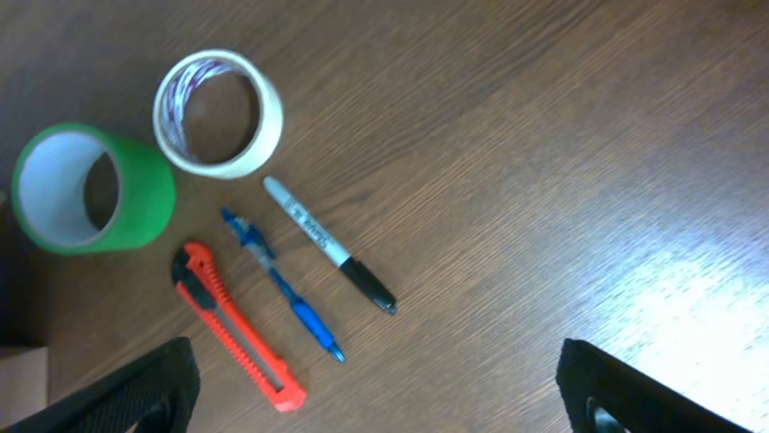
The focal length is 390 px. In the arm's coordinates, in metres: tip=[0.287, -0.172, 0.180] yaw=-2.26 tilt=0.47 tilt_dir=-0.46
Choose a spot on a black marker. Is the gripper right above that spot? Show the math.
Black marker: pixel (358, 274)
Spot straight below the gripper: (412, 272)
Gap right in the picture ~ -0.039 m
Gap up in the picture ~ -0.002 m
Picture right, in the arm's axes = (cos(yaw), sin(yaw)) = (cos(-2.26), sin(-2.26)) = (-0.636, -0.772)
Picture up, in the arm's axes = (-sin(yaw), cos(yaw)) = (0.772, -0.636)
Move = gap right * picture right + gap up * picture up = -0.039 * (-0.636, -0.772) + (-0.002) * (0.772, -0.636) = (0.023, 0.031) m
New position = tip + move = (0.287, -0.172) + (0.023, 0.031) = (0.310, -0.141) m
Distance to move = sqrt(0.023**2 + 0.031**2) = 0.039 m
Lined up (within 0.02 m)? 0.039 >= 0.02, so no
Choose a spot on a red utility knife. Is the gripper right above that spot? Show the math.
Red utility knife: pixel (198, 284)
Spot straight below the gripper: (412, 272)
Gap right in the picture ~ -0.160 m
Gap up in the picture ~ -0.012 m
Picture right, in the arm's axes = (cos(yaw), sin(yaw)) = (cos(-2.26), sin(-2.26)) = (-0.636, -0.772)
Picture up, in the arm's axes = (-sin(yaw), cos(yaw)) = (0.772, -0.636)
Move = gap right * picture right + gap up * picture up = -0.160 * (-0.636, -0.772) + (-0.012) * (0.772, -0.636) = (0.092, 0.131) m
New position = tip + move = (0.287, -0.172) + (0.092, 0.131) = (0.379, -0.041) m
Distance to move = sqrt(0.092**2 + 0.131**2) = 0.160 m
Lined up (within 0.02 m)? 0.160 >= 0.02, so no
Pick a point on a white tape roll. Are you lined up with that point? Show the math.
White tape roll: pixel (209, 64)
Spot straight below the gripper: (412, 272)
Gap right in the picture ~ -0.152 m
Gap up in the picture ~ 0.153 m
Picture right, in the arm's axes = (cos(yaw), sin(yaw)) = (cos(-2.26), sin(-2.26)) = (-0.636, -0.772)
Picture up, in the arm's axes = (-sin(yaw), cos(yaw)) = (0.772, -0.636)
Move = gap right * picture right + gap up * picture up = -0.152 * (-0.636, -0.772) + 0.153 * (0.772, -0.636) = (0.215, 0.020) m
New position = tip + move = (0.287, -0.172) + (0.215, 0.020) = (0.502, -0.152) m
Distance to move = sqrt(0.215**2 + 0.020**2) = 0.216 m
Lined up (within 0.02 m)? 0.216 >= 0.02, so no
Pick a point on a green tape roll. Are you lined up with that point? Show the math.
Green tape roll: pixel (63, 152)
Spot straight below the gripper: (412, 272)
Gap right in the picture ~ -0.254 m
Gap up in the picture ~ 0.085 m
Picture right, in the arm's axes = (cos(yaw), sin(yaw)) = (cos(-2.26), sin(-2.26)) = (-0.636, -0.772)
Picture up, in the arm's axes = (-sin(yaw), cos(yaw)) = (0.772, -0.636)
Move = gap right * picture right + gap up * picture up = -0.254 * (-0.636, -0.772) + 0.085 * (0.772, -0.636) = (0.227, 0.142) m
New position = tip + move = (0.287, -0.172) + (0.227, 0.142) = (0.514, -0.030) m
Distance to move = sqrt(0.227**2 + 0.142**2) = 0.268 m
Lined up (within 0.02 m)? 0.268 >= 0.02, so no
